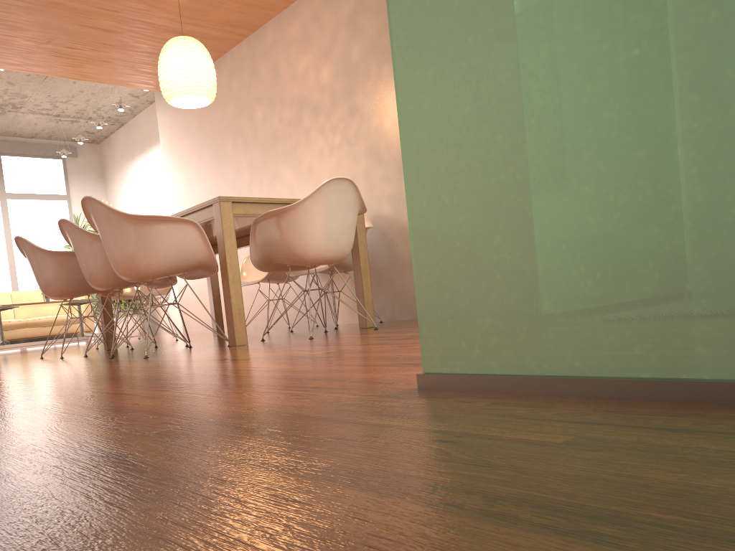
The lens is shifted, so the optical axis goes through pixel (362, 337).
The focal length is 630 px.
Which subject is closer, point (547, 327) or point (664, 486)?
point (664, 486)

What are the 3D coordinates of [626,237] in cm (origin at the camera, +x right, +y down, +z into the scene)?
(35, -13, 85)

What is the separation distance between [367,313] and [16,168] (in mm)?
8964

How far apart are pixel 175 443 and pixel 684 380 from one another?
2.24ft

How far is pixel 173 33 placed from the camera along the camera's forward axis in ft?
19.0

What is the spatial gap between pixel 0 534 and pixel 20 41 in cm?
642

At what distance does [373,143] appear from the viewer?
16.1ft

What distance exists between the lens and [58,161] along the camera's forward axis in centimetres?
1066

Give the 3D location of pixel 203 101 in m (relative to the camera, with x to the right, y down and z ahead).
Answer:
(-1.22, -1.80, 4.84)

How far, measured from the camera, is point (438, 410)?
0.93m

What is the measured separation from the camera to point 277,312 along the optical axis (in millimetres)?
6201

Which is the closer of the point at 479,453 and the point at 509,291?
the point at 479,453

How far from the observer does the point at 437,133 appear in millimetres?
1077

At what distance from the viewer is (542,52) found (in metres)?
0.91

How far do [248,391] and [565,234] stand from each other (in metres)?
0.77

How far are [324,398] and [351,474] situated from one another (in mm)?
540

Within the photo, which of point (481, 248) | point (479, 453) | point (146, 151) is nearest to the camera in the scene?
point (479, 453)

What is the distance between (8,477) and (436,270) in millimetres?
718

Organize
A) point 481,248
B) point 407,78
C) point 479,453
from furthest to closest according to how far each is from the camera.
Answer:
point 407,78 → point 481,248 → point 479,453

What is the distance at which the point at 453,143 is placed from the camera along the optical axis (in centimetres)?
105

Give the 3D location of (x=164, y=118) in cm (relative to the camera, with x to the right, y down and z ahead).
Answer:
(-237, -260, 756)

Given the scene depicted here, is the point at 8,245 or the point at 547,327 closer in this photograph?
the point at 547,327

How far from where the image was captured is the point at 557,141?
912mm
